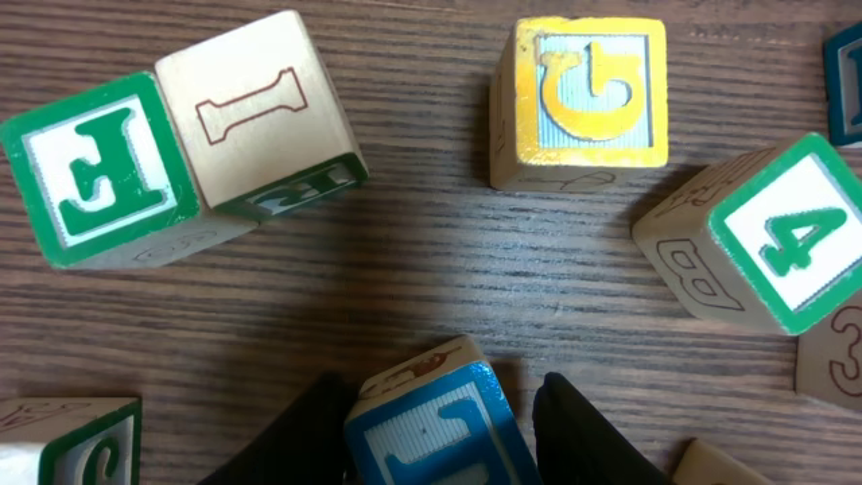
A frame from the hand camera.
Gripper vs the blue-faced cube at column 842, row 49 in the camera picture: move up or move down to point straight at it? up
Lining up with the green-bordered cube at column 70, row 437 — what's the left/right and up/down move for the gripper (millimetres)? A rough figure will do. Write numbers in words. seventy-one millimetres left, one millimetre down
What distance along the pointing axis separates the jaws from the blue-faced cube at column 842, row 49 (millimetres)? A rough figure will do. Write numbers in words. fifty-three millimetres
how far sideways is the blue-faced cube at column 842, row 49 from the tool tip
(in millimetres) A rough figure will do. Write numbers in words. one hundred seven millimetres right
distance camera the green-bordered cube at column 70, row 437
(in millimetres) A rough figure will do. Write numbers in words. eighty-seven millimetres
